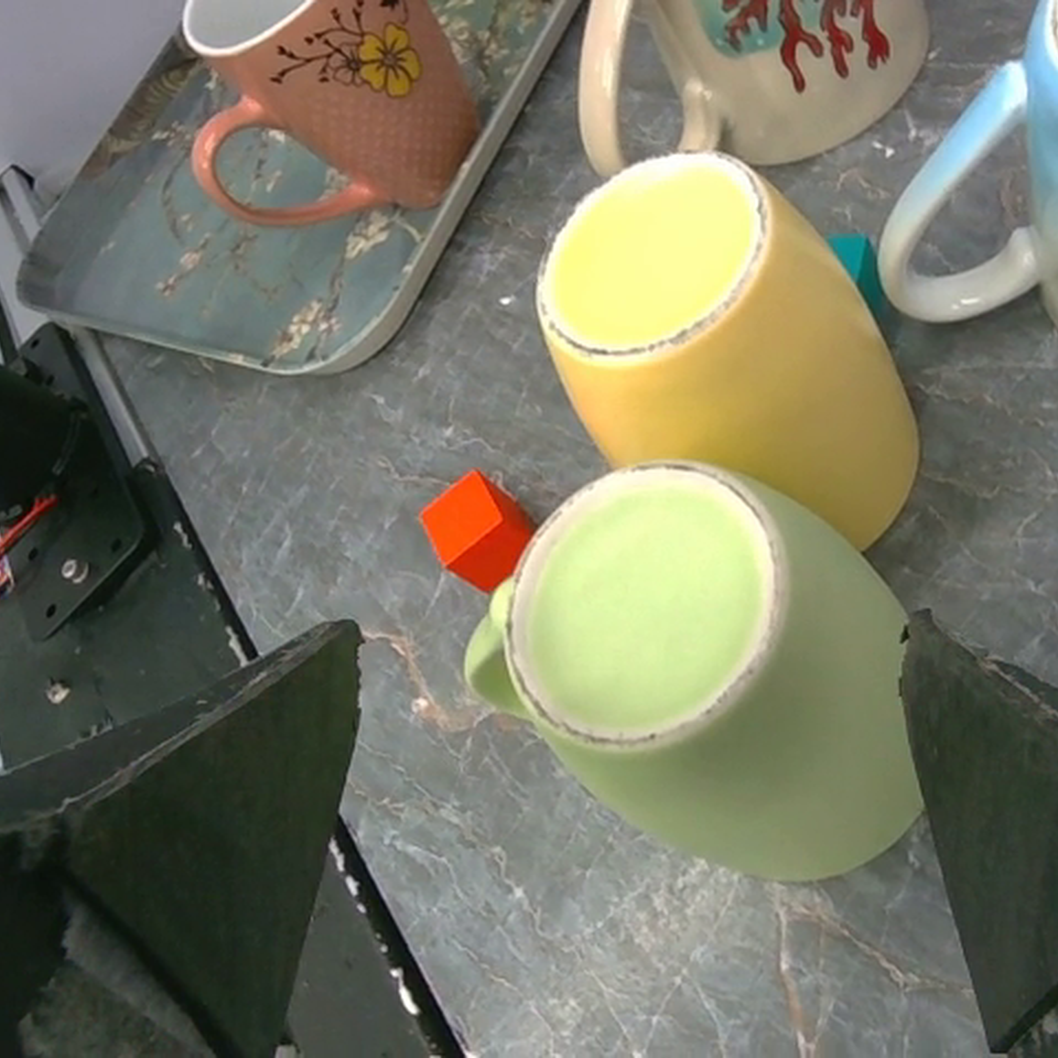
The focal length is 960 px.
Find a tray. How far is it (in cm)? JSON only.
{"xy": [270, 298], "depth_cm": 43.8}
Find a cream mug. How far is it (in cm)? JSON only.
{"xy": [790, 67], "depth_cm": 30.8}
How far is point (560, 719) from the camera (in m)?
0.171
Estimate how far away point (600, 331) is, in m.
0.205
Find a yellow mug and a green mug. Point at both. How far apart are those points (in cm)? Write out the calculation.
Yellow mug: pixel (724, 364), depth ≈ 20.0 cm
Green mug: pixel (686, 644), depth ≈ 16.7 cm
Gap in the image plane ≈ 5.6 cm
Depth gap = 20.0 - 16.7 = 3.3 cm
Distance = √(gap in the image plane² + depth gap²) = √(5.6² + 3.3²) = 6.5 cm
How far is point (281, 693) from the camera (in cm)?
11.5
